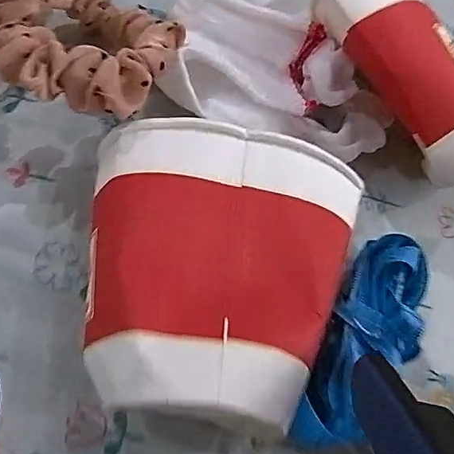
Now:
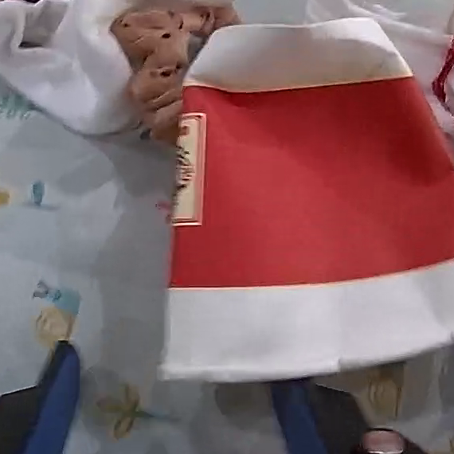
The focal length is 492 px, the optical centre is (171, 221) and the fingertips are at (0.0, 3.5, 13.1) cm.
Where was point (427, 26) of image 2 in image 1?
[286, 12]
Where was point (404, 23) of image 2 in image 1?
[265, 8]
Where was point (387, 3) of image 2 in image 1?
out of view
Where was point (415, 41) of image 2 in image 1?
[274, 26]
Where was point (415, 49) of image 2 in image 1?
[274, 33]
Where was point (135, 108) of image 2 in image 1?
[3, 83]
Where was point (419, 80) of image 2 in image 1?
[273, 63]
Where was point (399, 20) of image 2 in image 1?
[263, 4]
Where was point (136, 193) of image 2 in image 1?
out of view
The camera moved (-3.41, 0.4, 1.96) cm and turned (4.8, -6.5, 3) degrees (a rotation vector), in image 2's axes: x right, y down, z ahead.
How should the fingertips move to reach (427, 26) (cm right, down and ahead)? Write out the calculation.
In image 1: (286, 12)
Lens distortion: too large to triangulate
Depth by eye ≈ 15.9 cm
Right of the camera ≈ 9.8 cm
Down from the camera ≈ -7.4 cm
Offset = (right, down, depth) - fingertips = (9.8, -7.4, 15.9) - (0.0, 3.5, 13.1) = (9.8, -10.9, 2.8) cm
If I closed now, would that point be between the fingertips? no
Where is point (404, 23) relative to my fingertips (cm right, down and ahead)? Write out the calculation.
In image 1: (265, 8)
Lens distortion: too large to triangulate
Depth by eye ≈ 15.9 cm
Right of the camera ≈ 8.7 cm
Down from the camera ≈ -7.4 cm
Offset = (right, down, depth) - fingertips = (8.7, -7.4, 15.9) - (0.0, 3.5, 13.1) = (8.7, -10.9, 2.8) cm
If I closed now, would that point be between the fingertips? no
